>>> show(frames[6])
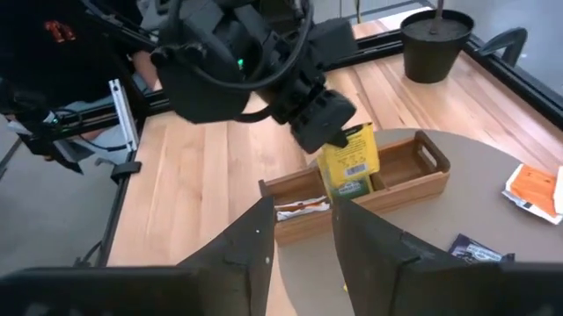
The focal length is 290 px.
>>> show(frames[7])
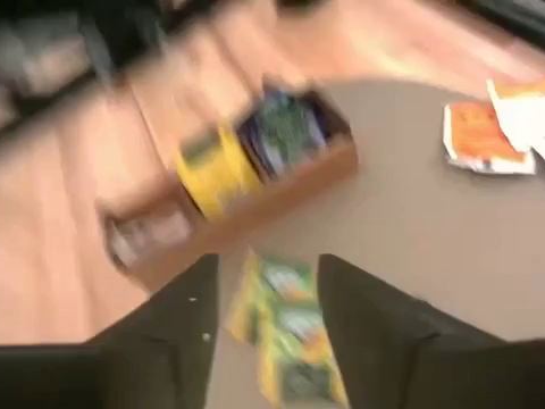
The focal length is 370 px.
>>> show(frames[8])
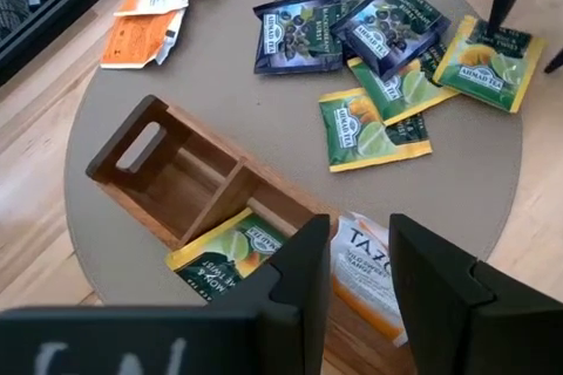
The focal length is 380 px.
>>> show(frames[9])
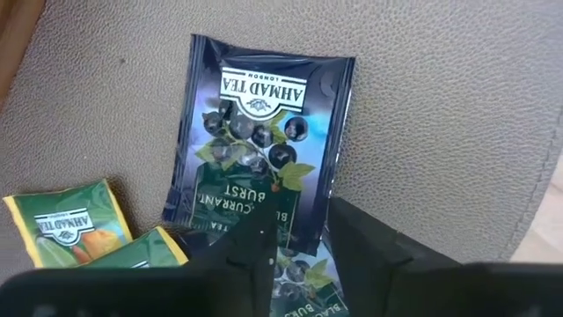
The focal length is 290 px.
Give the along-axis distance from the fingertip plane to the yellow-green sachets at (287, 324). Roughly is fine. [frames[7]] 15 cm.
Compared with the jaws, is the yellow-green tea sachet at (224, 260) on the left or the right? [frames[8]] Left.
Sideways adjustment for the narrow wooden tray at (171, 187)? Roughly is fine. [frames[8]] 13 cm left.
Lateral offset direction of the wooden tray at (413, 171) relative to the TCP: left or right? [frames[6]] Right.
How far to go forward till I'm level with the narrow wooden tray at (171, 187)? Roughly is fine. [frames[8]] 18 cm.
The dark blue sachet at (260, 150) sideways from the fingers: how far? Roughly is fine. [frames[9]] 2 cm left.
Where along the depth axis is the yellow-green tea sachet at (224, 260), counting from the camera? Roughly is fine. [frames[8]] 23 cm.
